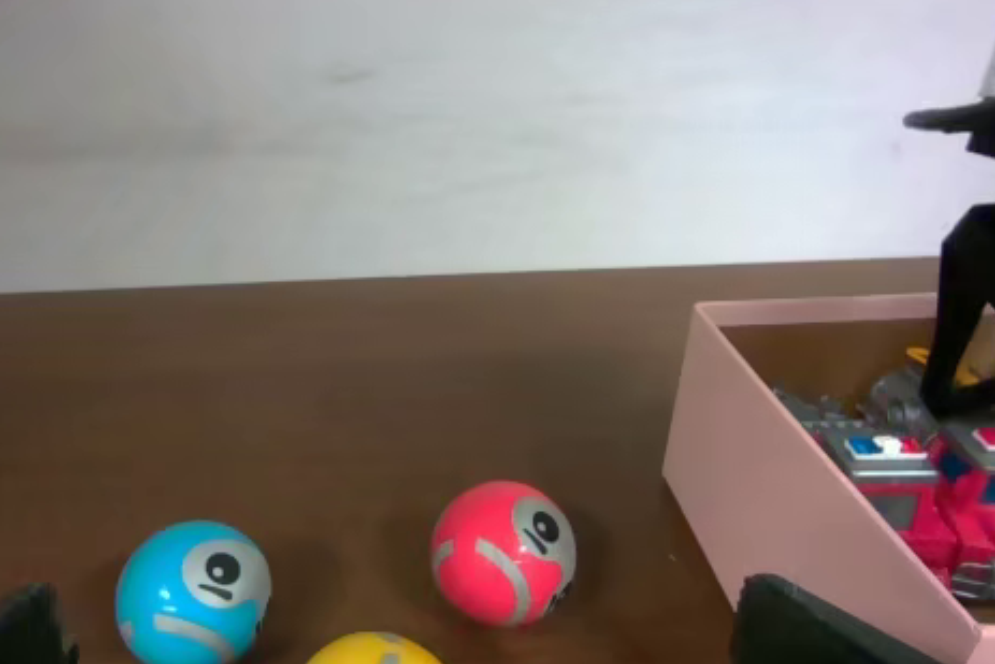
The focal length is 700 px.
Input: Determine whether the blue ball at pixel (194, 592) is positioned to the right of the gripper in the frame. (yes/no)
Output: no
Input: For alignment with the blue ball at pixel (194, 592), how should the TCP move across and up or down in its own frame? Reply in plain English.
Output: You'd move 77 millimetres left and 111 millimetres down.
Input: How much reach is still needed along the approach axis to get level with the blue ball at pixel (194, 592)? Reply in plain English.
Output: 119 millimetres forward.
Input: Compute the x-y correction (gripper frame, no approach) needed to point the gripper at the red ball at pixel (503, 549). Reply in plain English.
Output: Shift 37 millimetres right and 108 millimetres down.
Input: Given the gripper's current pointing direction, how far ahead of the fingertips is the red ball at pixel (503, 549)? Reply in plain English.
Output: Something like 140 millimetres.
